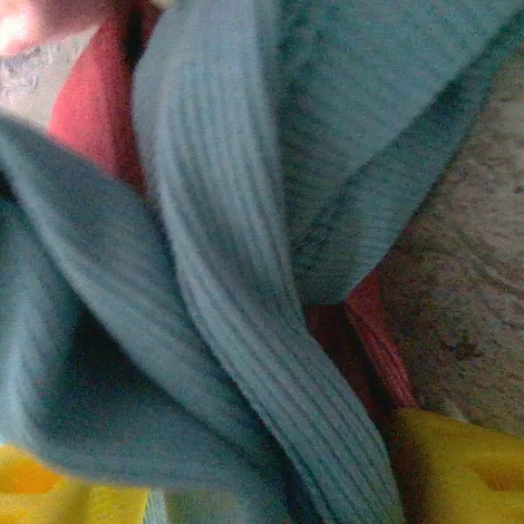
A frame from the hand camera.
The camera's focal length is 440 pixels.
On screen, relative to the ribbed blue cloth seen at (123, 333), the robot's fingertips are lower.
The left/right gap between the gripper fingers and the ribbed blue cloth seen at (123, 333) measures 1.8 centimeters left.
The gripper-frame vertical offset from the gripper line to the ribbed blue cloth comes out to 4.1 centimeters up.
